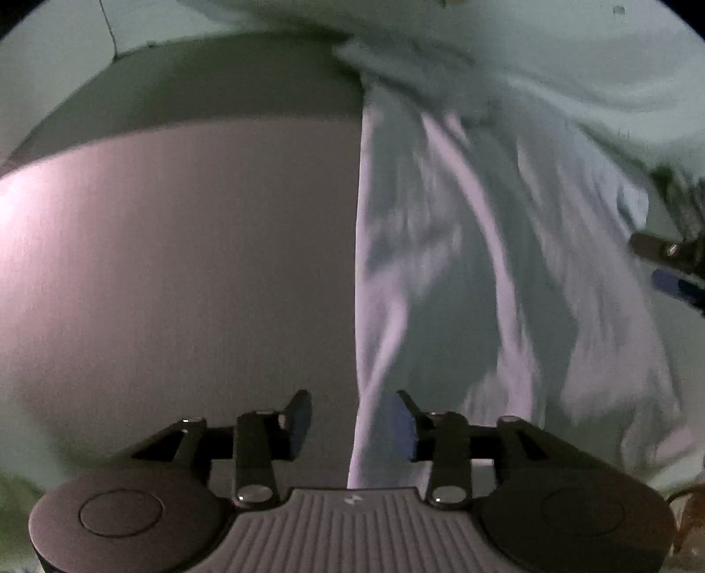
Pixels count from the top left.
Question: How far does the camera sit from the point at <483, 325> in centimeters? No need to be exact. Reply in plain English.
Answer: About 25cm.

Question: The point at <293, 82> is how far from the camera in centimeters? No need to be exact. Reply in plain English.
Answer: The camera is 37cm from the point at <293, 82>.

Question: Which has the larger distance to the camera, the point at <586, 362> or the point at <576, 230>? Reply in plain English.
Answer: The point at <576, 230> is more distant.

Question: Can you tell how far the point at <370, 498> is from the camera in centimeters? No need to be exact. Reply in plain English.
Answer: The depth is 6cm.

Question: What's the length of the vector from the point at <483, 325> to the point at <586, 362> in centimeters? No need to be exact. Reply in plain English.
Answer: About 12cm, straight-line.

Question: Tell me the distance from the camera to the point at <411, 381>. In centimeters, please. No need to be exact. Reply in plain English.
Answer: It's roughly 23cm from the lens.

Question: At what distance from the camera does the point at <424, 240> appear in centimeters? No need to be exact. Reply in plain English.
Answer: Its depth is about 27cm.

